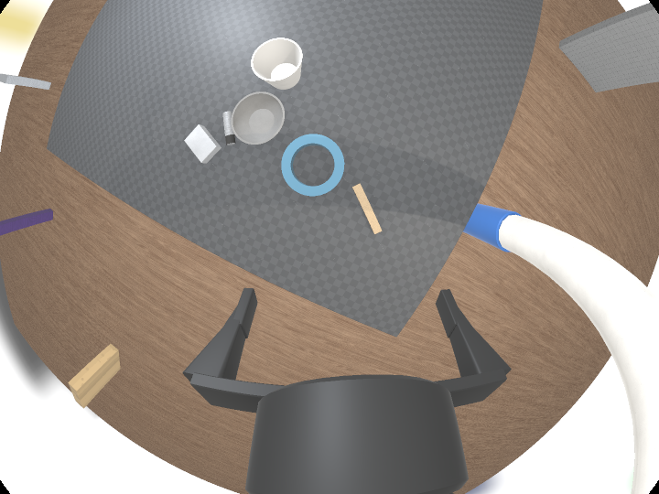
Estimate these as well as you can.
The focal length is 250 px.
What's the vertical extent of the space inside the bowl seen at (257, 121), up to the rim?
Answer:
roughly 2.8cm
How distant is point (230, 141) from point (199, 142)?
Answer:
roughly 6.5cm
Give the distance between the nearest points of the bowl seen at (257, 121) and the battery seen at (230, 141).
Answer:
roughly 1.4cm
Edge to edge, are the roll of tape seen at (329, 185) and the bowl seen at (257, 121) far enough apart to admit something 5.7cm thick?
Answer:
no
